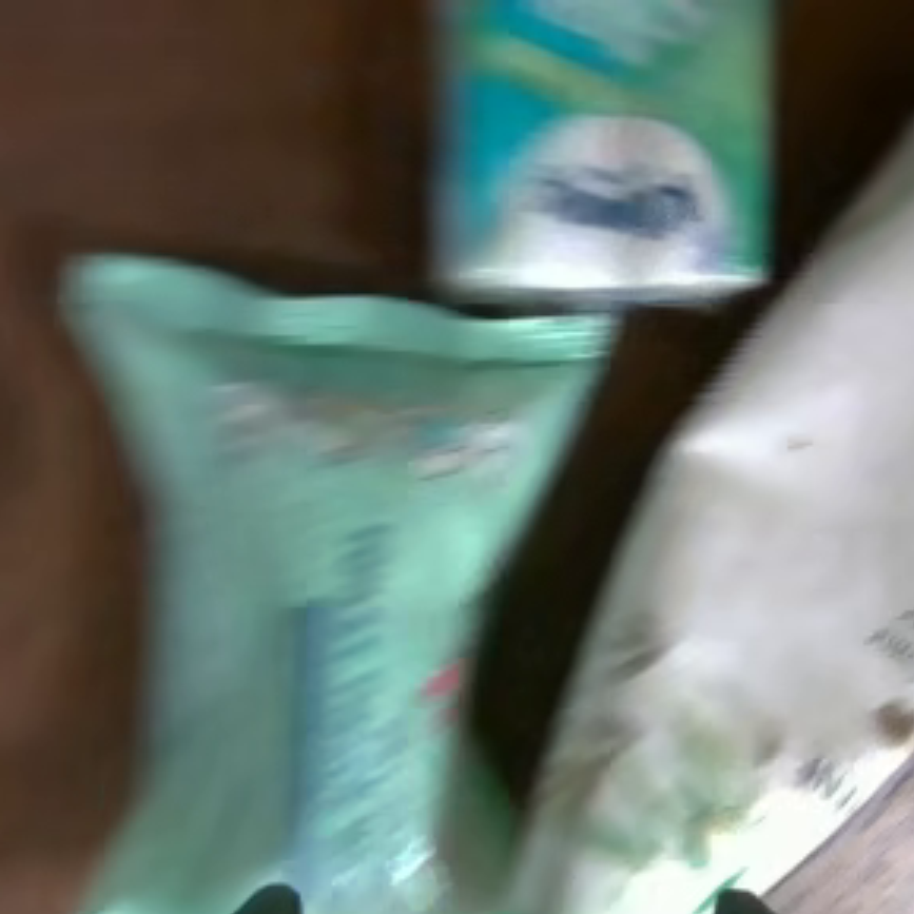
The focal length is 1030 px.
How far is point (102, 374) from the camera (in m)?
0.190
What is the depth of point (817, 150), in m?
0.209
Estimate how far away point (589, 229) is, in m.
0.175
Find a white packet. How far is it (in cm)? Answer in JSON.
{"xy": [890, 539], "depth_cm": 17.8}
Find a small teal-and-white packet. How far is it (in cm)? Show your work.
Position in the image: (605, 143)
Endpoints: (434, 156), (773, 156)
Size in pixels = 773 - 434 = 339 px
Real size: about 6.1 cm
Distance = focal length * real size / size in pixels = 1030 * 6.1 / 339 = 18.5 cm
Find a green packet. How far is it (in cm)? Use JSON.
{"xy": [327, 637], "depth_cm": 16.6}
